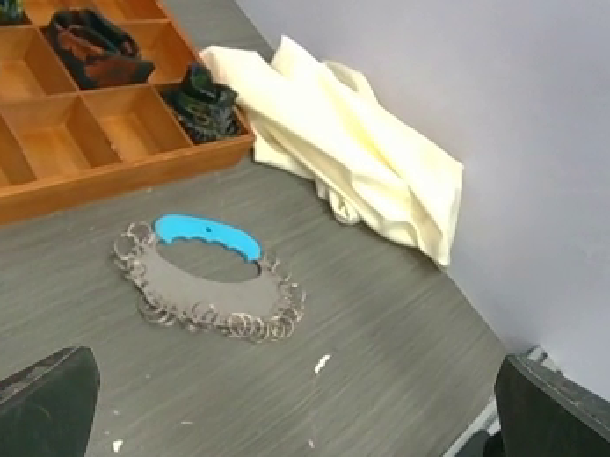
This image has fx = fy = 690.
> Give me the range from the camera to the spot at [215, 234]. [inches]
27.9 inches
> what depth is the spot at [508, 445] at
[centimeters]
13.7 centimeters
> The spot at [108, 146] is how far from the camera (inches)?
25.2 inches
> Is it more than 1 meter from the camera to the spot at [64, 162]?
no
